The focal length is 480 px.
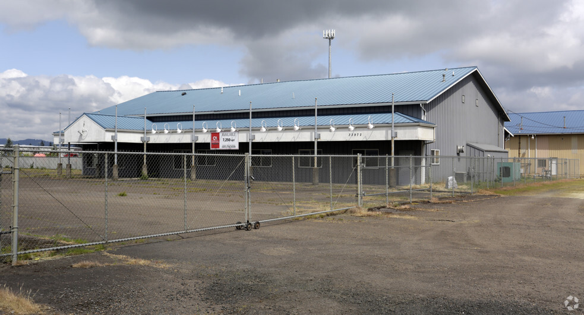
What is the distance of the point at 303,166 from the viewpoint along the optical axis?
35.5m

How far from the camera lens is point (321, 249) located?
402 inches

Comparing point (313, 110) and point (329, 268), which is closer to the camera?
point (329, 268)

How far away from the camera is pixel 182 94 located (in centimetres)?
4984

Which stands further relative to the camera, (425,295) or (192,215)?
(192,215)

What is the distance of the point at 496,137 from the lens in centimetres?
4506

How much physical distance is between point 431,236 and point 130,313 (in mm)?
8270

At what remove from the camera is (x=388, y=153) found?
33.5m

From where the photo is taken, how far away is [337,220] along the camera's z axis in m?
15.1

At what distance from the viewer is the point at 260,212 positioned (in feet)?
55.1

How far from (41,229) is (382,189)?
59.8ft

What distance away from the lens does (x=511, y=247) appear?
10.7 meters

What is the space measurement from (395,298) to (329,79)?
38.0 m

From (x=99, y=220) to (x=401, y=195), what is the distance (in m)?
15.8

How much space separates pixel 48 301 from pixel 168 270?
6.95ft

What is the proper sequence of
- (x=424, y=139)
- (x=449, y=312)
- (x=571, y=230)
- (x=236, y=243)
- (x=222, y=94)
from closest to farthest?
(x=449, y=312) → (x=236, y=243) → (x=571, y=230) → (x=424, y=139) → (x=222, y=94)

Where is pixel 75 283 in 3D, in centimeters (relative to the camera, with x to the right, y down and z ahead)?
(-324, 189, 724)

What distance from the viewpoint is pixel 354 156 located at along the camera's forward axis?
17.4 m

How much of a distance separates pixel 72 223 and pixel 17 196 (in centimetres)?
552

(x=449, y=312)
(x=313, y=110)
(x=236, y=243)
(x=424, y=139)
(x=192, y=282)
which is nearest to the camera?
(x=449, y=312)

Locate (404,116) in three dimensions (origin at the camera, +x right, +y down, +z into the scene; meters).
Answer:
(7.56, -2.78, 32.50)

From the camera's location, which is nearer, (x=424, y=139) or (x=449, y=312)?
(x=449, y=312)

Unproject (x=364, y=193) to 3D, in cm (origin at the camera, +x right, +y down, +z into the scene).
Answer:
(265, 132, 1767)
